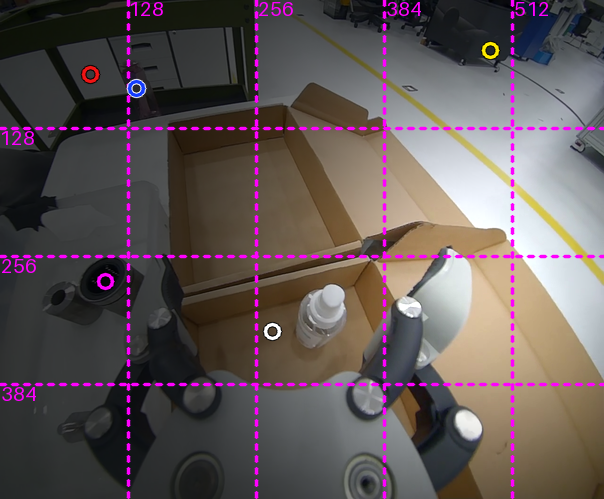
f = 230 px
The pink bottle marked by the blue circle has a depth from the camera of twenty-six inches.
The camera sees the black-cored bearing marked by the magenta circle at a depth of ten inches.
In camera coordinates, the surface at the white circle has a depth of eleven inches.
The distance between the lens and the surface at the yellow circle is one hundred two inches.
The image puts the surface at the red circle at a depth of eighty inches.
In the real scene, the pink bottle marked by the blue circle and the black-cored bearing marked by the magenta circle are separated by twenty-eight inches, point to point.
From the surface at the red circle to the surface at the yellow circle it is one hundred eighty-two inches.
